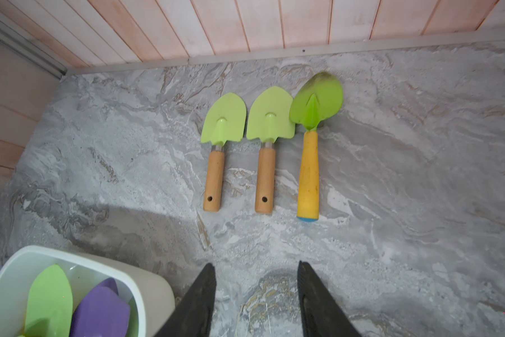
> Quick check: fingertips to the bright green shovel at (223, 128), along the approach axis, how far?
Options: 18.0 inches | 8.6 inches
8.6 inches
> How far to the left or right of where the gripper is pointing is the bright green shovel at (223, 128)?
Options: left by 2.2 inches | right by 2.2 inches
left by 2.2 inches
